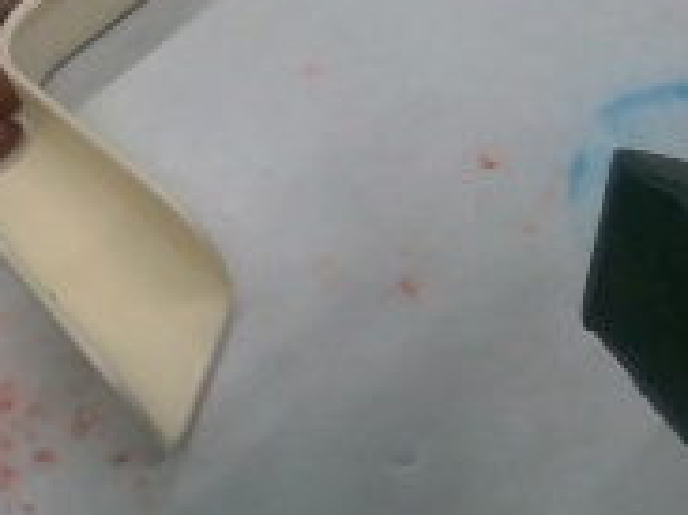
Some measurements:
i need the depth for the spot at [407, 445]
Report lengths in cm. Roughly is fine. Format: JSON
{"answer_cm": 13}
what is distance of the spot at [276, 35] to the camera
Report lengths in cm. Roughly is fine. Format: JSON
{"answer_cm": 17}
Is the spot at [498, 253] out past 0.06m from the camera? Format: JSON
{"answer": true}
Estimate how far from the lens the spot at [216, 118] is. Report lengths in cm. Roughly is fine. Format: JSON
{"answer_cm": 16}
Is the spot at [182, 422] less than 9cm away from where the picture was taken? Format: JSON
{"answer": false}
